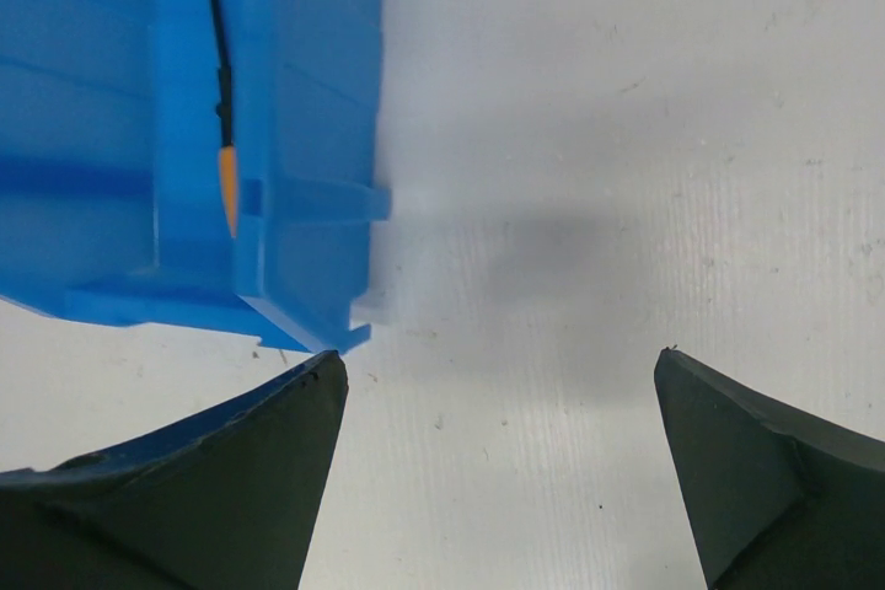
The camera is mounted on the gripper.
How far would the fingers have to move in a straight line to touch the bin at (96, 184), in centimetres?
Answer:
23.5
